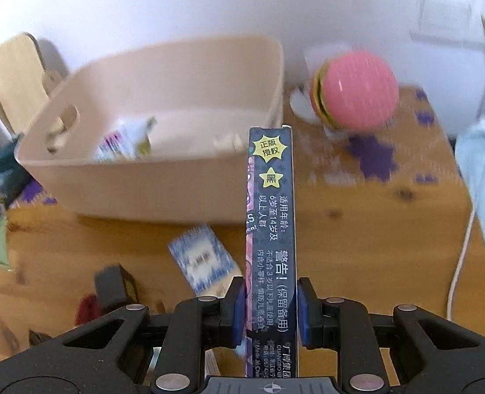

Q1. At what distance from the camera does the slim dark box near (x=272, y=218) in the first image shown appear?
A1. 0.129 meters

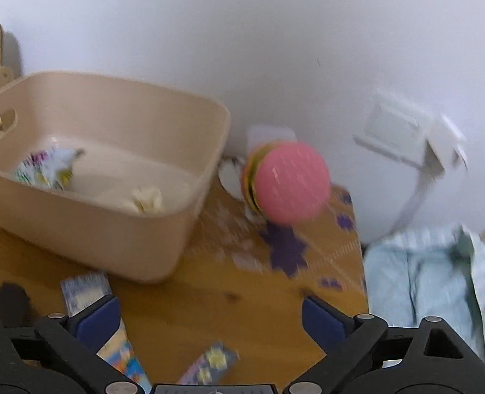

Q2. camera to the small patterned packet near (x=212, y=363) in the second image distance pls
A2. 0.235 meters

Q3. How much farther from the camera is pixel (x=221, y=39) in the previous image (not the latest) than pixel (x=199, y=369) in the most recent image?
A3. 0.150 meters

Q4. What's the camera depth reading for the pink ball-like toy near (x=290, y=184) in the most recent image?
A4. 0.315 meters

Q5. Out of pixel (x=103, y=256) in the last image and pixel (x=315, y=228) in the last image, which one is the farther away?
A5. pixel (x=315, y=228) in the last image

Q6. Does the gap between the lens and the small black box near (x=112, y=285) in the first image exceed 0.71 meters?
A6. no

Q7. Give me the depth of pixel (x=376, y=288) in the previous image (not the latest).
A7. 0.280 meters

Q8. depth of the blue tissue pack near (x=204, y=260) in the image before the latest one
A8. 0.303 meters

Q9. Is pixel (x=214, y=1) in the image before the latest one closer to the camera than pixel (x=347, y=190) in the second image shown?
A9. yes

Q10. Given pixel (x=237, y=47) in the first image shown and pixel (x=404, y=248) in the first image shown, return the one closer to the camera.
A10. pixel (x=404, y=248) in the first image shown

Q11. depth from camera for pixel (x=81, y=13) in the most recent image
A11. 0.344 meters

